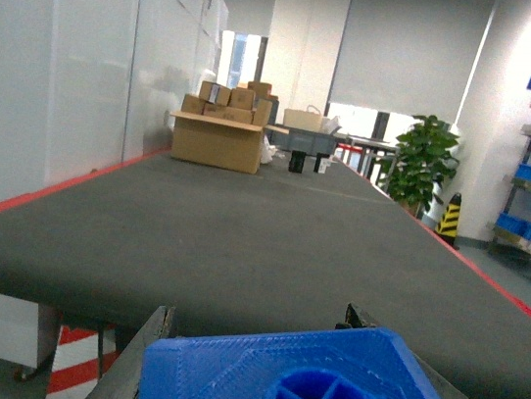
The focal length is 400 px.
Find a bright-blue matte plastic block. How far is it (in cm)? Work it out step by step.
Location: (347, 387)
Edge pixels: (139, 388), (432, 388)
Size in pixels = 432 − 139 = 293 px
Real size ≈ 4.8 cm
Depth = focal length × real size ÷ size in pixels = 400 × 4.8 ÷ 293 = 6.6 cm
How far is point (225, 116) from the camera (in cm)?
204.4
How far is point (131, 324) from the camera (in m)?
0.71
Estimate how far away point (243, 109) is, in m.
2.04
